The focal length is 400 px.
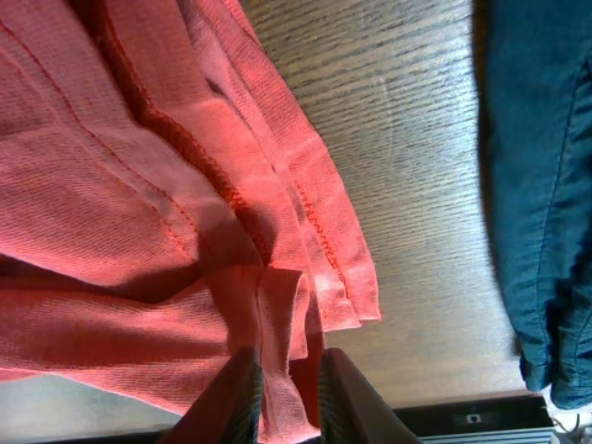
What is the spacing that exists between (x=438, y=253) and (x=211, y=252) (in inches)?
3.35

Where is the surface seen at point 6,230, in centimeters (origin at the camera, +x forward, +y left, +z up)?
(9.0, 6.7, -0.2)

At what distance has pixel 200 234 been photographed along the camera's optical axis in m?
0.109

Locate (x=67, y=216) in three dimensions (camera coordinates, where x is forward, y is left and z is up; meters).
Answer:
(0.094, 0.055, 0.001)

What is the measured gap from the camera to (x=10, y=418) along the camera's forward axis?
346mm

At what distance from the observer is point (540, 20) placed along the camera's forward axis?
0.079 m

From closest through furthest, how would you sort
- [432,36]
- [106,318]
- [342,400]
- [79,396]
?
[342,400] < [432,36] < [106,318] < [79,396]

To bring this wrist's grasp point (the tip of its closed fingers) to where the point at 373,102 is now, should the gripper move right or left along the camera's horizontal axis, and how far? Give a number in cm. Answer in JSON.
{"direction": "right", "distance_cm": 2.1}

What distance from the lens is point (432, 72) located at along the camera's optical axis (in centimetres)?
9.4

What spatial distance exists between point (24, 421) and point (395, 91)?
1.401 feet

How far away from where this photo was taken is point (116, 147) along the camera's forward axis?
0.082 m

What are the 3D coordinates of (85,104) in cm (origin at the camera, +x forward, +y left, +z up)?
(7.3, 3.9, 2.2)

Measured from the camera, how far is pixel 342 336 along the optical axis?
206 millimetres

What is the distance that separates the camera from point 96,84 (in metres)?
0.071

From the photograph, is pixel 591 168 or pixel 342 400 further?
pixel 591 168

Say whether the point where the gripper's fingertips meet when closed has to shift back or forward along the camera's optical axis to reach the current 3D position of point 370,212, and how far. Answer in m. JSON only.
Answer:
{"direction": "forward", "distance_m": 0.038}

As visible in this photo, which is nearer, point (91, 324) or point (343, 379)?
point (343, 379)

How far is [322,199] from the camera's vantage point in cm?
11.3

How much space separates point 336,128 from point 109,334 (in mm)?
90

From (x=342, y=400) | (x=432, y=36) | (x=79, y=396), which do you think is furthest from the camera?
(x=79, y=396)

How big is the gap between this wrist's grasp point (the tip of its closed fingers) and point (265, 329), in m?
0.014

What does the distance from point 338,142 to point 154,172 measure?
0.049m

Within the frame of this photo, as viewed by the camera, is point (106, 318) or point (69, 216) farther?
point (106, 318)

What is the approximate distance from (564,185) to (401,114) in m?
0.051

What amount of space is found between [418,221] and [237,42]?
0.085 meters

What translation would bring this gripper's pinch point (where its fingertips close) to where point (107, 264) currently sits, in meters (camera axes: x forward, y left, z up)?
(0.010, 0.048, 0.023)

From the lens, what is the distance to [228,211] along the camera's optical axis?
0.104 meters
